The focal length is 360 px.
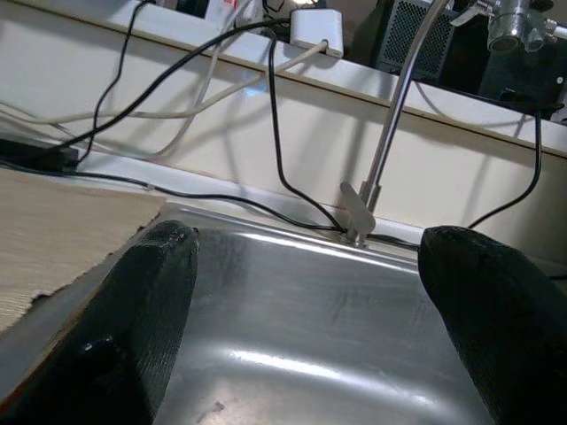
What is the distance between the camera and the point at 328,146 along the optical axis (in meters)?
0.526

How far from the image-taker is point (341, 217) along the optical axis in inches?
21.16

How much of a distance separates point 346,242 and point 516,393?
0.425 metres

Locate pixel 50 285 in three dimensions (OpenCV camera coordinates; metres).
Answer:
(-0.126, 0.041, 0.190)

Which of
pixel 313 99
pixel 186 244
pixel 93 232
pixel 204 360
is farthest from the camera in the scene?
pixel 313 99

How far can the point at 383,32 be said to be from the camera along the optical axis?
56.6 cm

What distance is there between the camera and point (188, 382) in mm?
402

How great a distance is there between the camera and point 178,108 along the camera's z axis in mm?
503

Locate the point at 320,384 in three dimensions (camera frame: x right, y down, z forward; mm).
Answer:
(45, 224, 453)

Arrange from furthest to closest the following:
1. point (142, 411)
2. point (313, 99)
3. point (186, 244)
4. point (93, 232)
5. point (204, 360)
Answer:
point (313, 99)
point (204, 360)
point (93, 232)
point (186, 244)
point (142, 411)

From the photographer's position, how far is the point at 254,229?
1.456 ft

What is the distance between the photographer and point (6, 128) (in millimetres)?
469

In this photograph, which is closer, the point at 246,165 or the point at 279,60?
the point at 279,60

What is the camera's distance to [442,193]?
551mm

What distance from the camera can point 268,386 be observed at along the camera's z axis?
430mm

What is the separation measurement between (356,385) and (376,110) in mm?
379

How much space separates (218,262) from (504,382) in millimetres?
371

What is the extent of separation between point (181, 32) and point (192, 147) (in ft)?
0.489

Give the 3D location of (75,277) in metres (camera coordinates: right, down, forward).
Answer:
(-0.121, 0.040, 0.206)

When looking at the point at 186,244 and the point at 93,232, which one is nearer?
the point at 186,244

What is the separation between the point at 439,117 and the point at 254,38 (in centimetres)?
27.6

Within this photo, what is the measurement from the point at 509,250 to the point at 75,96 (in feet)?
1.792
